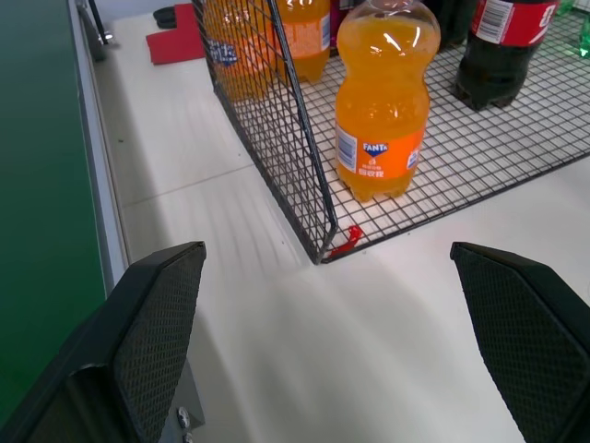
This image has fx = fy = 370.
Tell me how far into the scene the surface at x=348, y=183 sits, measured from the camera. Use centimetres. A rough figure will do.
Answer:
28cm
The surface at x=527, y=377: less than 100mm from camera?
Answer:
Yes
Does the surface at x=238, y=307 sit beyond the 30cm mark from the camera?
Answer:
No
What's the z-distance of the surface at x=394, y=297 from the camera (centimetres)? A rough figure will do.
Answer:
24cm
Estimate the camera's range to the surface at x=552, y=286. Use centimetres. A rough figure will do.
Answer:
7cm
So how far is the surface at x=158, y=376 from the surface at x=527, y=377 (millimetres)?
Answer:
72mm
